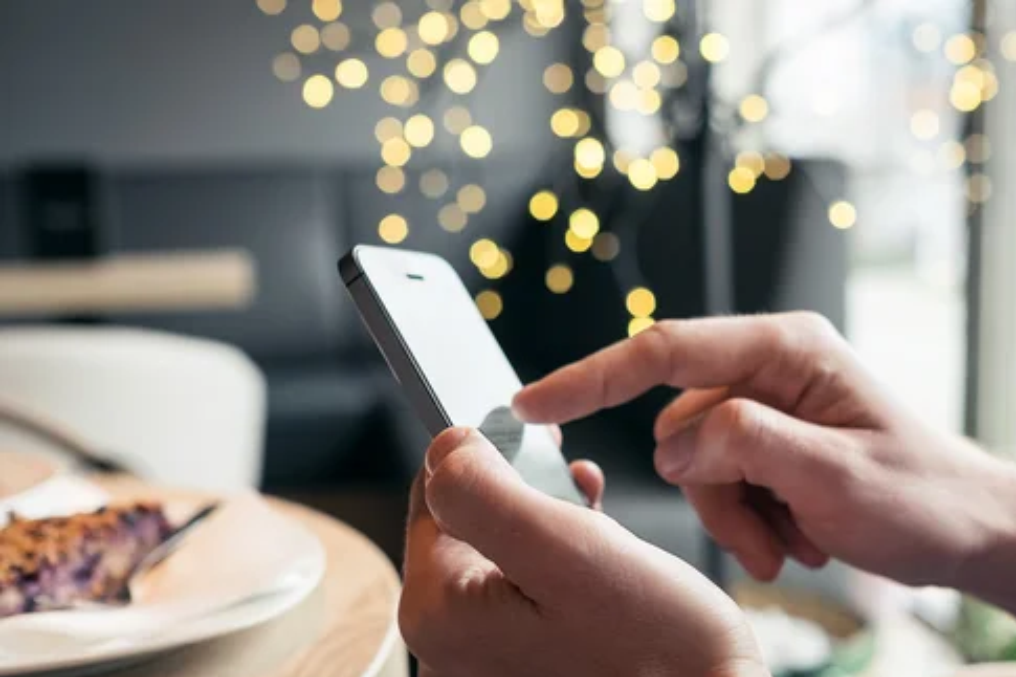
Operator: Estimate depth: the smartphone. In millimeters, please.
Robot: 523 millimeters
